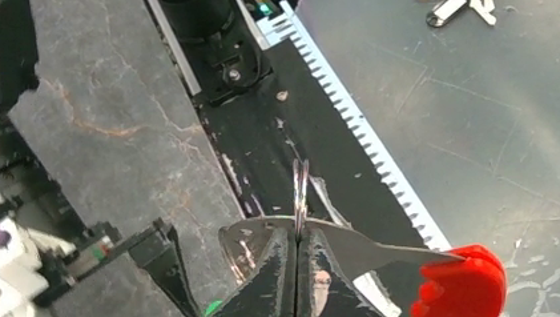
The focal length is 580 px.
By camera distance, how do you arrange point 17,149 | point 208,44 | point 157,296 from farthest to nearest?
point 208,44, point 157,296, point 17,149

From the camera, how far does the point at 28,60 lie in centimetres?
32.6

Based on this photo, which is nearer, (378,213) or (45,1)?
(378,213)

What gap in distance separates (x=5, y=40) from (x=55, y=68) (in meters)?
0.342

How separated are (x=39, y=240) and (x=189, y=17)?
299 millimetres

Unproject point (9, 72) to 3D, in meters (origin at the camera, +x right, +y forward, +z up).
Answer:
(-0.144, 0.315, 0.046)

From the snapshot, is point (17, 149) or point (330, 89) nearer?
point (17, 149)

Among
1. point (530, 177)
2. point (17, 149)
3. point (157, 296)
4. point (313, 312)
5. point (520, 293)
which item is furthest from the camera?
point (157, 296)

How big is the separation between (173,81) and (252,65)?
8.5cm

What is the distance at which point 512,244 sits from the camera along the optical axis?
1.384ft

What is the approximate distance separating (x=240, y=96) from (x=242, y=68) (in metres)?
0.027

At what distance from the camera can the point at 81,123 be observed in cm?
58.6

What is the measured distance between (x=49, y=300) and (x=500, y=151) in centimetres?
35.4

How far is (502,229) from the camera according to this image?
429mm

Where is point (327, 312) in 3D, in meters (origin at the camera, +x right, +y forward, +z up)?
(0.008, 0.092, -0.025)

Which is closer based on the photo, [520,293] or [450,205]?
[520,293]

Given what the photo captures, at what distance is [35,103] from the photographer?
61.5 cm

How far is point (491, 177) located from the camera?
0.451m

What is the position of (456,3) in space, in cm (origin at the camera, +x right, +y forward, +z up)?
(16.6, 53.4, 14.5)

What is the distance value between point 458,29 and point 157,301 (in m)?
0.359

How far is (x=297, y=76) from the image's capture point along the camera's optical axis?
1.791 feet

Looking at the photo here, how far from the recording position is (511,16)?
52.0 cm

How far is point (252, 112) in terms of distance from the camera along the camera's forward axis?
21.24 inches
